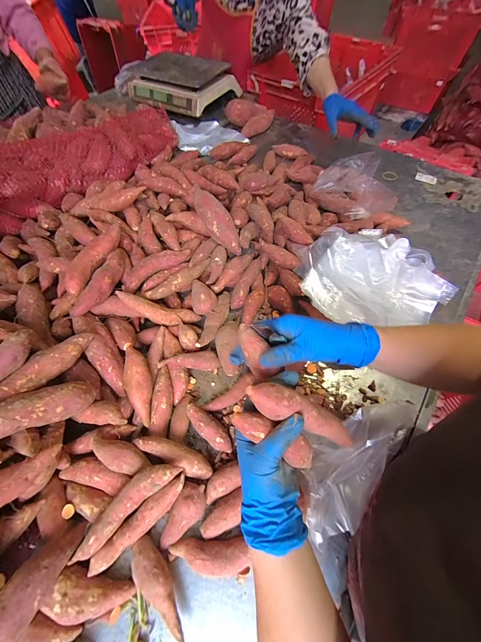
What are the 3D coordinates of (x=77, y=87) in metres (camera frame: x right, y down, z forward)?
(-1.146, -1.635, 1.814)

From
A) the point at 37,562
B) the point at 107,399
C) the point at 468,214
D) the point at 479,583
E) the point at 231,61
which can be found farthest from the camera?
the point at 231,61

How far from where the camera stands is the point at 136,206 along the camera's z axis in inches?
25.63

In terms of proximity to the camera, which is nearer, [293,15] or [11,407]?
[11,407]

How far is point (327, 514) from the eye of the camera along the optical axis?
0.319 meters

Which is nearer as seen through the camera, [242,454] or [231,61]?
[242,454]

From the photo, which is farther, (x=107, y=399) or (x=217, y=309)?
(x=217, y=309)

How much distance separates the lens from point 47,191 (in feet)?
2.105

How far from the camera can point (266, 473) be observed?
0.816ft

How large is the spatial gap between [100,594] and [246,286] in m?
0.535

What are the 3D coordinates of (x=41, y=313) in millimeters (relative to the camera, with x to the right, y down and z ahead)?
(-376, -14, 488)

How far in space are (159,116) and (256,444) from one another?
99.7 centimetres

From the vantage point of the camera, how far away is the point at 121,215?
64.2 cm

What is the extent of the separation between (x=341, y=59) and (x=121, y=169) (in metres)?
1.219

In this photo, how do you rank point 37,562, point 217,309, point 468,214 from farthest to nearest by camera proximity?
point 468,214 → point 217,309 → point 37,562

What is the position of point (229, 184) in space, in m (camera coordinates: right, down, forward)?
(-0.029, -0.360, 0.681)

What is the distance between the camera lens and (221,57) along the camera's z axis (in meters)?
1.038

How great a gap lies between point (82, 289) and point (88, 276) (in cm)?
2.9

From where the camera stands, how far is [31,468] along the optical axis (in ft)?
1.151

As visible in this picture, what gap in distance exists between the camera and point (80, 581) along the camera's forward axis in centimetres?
34.7

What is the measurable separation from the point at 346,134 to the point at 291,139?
0.191m

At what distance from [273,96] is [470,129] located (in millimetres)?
1379

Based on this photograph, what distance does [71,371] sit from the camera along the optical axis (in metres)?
0.443
